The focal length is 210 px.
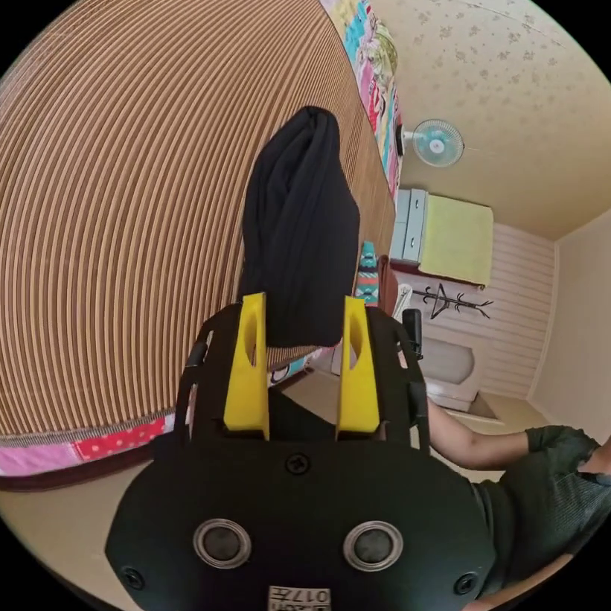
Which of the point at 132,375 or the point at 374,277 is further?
the point at 374,277

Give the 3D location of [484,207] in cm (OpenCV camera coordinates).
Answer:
(204.2, -111.2, 170.2)

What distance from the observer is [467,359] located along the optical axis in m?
2.186

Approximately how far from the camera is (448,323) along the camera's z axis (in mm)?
2266

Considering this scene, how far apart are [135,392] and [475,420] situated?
8.004 feet

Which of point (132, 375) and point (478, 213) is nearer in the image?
point (132, 375)

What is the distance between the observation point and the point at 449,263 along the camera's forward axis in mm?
2000

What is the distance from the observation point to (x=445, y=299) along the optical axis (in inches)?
86.35

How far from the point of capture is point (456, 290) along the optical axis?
216.9 centimetres

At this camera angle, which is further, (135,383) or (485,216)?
(485,216)

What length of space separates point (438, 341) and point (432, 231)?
1385 mm

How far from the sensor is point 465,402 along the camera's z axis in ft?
7.182

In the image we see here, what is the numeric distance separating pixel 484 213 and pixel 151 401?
9.545 ft

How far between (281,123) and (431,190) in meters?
2.512

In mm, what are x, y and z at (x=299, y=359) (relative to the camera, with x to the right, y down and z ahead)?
(-12, 111, 419)

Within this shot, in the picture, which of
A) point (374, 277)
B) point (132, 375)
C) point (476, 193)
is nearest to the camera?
point (132, 375)

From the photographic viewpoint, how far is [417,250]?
78.81 inches

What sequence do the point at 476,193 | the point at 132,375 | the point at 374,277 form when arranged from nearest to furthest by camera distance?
1. the point at 132,375
2. the point at 374,277
3. the point at 476,193

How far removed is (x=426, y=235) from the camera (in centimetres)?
206.2

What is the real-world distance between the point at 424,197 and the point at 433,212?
206 millimetres

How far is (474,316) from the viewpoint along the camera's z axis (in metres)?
2.092

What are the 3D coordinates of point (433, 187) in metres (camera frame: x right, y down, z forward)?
(1.438, -1.323, 1.865)

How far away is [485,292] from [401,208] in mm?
1452
